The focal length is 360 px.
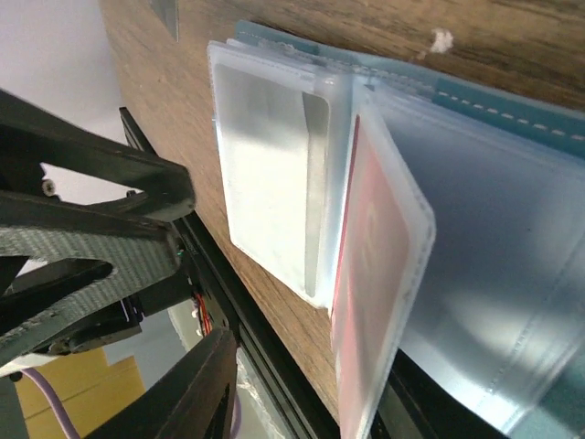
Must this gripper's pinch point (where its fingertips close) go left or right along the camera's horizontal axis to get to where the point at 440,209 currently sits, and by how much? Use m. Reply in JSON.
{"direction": "right", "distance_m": 0.032}

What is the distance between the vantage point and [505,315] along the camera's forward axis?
0.075m

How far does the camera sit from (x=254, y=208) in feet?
0.490

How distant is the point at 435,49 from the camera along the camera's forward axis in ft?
0.261

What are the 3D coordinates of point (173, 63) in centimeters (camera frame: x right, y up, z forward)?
(-8.1, 10.7, 24.3)

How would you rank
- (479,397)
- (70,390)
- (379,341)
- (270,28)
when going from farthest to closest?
(70,390) → (270,28) → (479,397) → (379,341)

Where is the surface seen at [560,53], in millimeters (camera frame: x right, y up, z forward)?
(46, 28, 60)

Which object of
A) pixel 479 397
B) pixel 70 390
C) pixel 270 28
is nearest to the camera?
pixel 479 397

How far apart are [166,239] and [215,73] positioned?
0.229ft

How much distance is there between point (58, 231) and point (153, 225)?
20 millimetres

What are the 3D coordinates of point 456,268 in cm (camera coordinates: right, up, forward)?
(3.8, -1.1, 8.1)

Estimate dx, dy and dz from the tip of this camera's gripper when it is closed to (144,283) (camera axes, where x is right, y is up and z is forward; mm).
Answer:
(-41, 17, 0)

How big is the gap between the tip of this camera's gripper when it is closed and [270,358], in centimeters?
18.5

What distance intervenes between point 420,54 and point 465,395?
8.7 centimetres

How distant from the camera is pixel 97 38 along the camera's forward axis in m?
0.472

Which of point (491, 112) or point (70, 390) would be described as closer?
point (491, 112)

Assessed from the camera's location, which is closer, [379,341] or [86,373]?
[379,341]

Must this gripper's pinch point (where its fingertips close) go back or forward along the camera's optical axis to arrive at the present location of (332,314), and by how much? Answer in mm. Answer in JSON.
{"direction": "forward", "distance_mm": 51}

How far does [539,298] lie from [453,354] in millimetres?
31

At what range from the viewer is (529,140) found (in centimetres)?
6.3

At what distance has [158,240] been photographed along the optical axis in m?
0.087

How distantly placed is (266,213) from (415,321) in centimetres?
7.0

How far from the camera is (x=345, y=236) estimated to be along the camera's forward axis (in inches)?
4.50

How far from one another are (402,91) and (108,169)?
0.087 metres

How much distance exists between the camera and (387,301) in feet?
0.208

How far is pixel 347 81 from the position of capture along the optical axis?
93 mm

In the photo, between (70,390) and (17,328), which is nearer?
(17,328)
